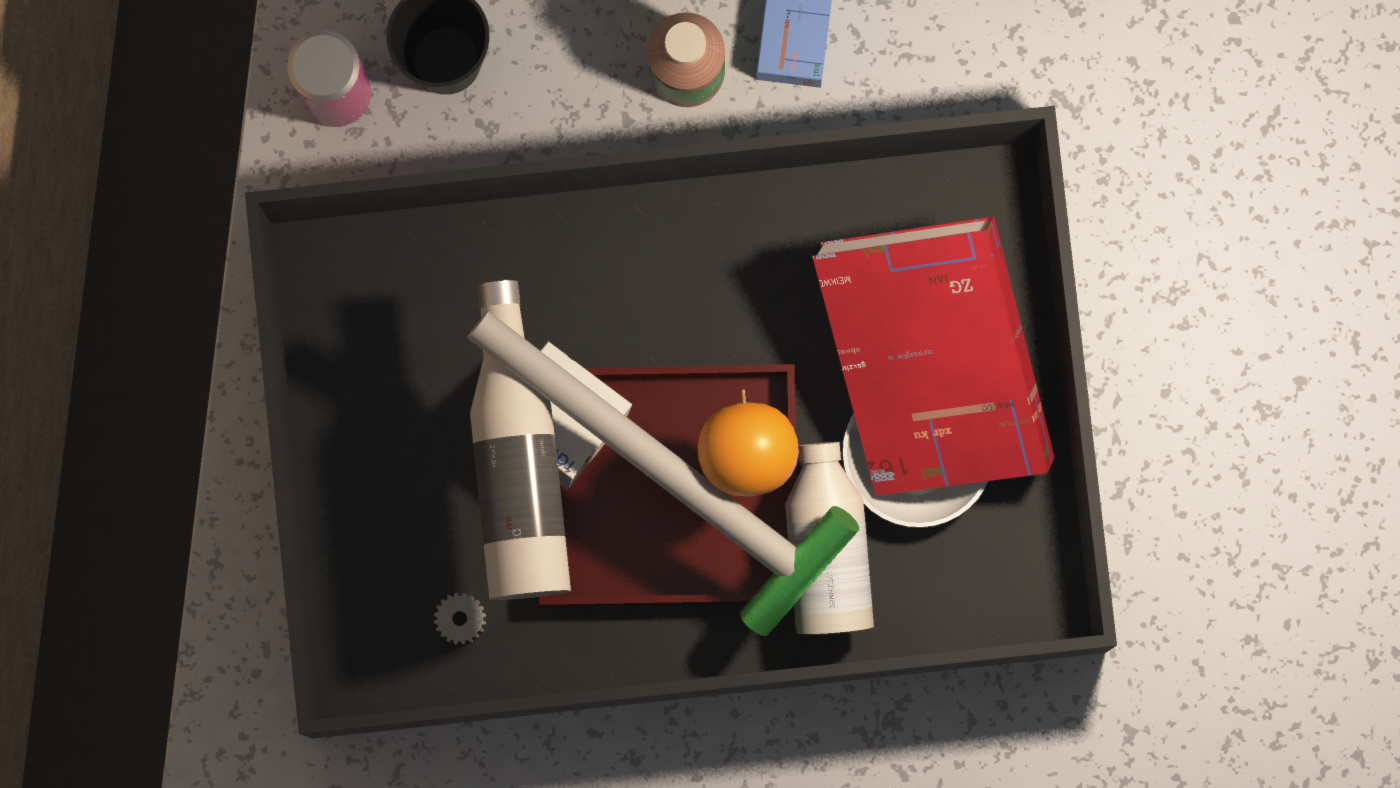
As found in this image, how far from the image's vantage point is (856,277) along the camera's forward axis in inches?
149.71

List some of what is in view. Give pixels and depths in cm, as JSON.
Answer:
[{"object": "bottle", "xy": [849, 569], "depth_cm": 382.3}, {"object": "book", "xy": [934, 356], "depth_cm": 381.2}]

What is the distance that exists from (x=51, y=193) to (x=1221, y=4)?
1036 millimetres

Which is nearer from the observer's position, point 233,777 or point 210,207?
point 233,777

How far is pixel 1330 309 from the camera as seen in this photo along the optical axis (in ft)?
12.852

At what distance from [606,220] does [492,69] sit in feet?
0.477

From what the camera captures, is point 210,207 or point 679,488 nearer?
point 679,488

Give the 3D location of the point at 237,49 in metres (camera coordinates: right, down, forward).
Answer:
(-0.414, -0.308, 4.630)

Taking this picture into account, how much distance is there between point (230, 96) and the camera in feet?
15.178

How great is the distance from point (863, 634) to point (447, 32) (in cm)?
55.6

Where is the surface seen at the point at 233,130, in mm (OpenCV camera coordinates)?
(-417, -235, 4623)

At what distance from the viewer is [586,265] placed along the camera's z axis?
3.921 meters

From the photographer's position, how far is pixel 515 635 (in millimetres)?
3895

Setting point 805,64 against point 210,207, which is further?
point 210,207

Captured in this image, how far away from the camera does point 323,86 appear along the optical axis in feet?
12.478

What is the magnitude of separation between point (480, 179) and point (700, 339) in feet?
0.736

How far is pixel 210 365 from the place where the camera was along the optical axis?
4603 mm

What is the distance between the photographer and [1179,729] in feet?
12.754
